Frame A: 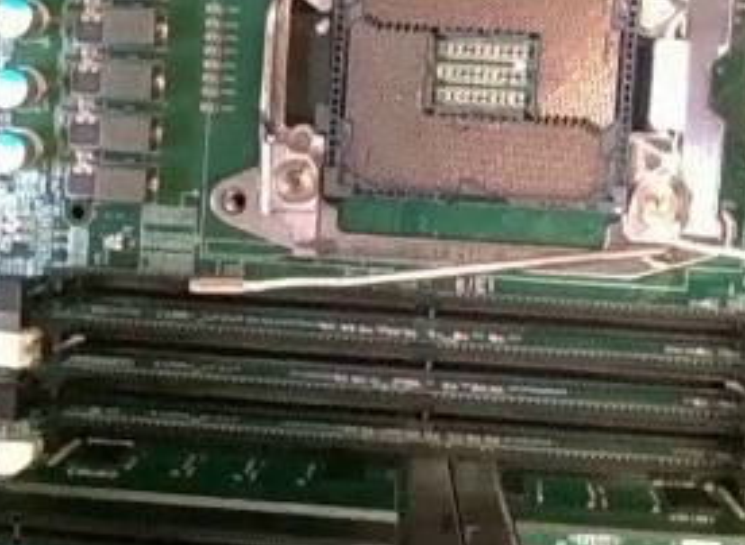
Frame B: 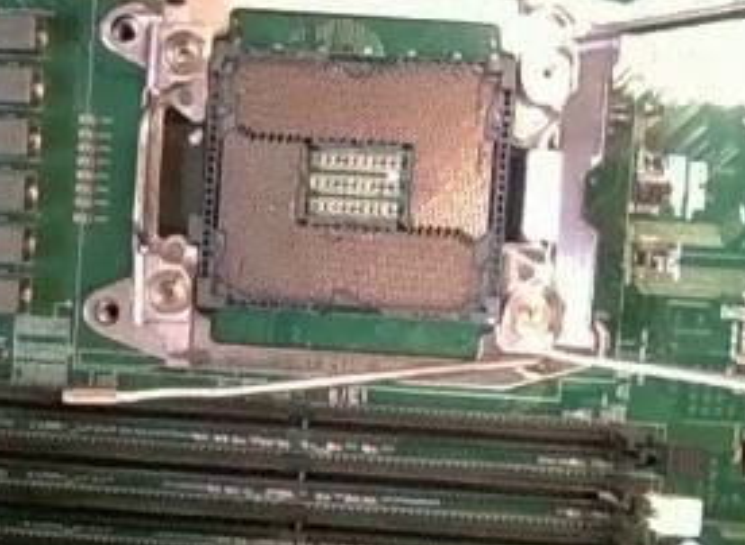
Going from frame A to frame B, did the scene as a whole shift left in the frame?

Yes.

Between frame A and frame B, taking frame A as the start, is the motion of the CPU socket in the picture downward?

Yes.

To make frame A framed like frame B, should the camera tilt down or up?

Up.

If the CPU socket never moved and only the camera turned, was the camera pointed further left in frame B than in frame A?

No.

